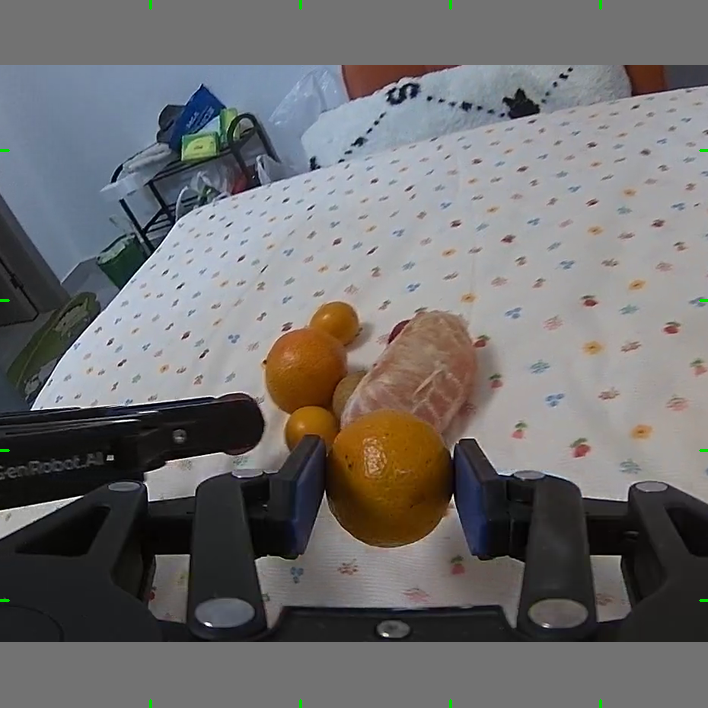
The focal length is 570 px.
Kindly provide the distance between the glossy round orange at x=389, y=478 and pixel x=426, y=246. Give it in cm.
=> 24.3
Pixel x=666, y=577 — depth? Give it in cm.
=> 6.1
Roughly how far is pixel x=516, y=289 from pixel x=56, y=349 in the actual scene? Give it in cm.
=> 245.9
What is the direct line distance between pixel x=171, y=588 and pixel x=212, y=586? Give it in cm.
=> 16.9
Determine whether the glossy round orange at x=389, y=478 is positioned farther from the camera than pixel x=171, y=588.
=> No.
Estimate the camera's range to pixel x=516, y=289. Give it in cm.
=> 27.8
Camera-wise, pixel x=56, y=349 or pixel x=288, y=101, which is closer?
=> pixel x=288, y=101
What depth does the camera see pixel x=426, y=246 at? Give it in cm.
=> 34.3
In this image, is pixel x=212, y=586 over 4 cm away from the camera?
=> Yes.
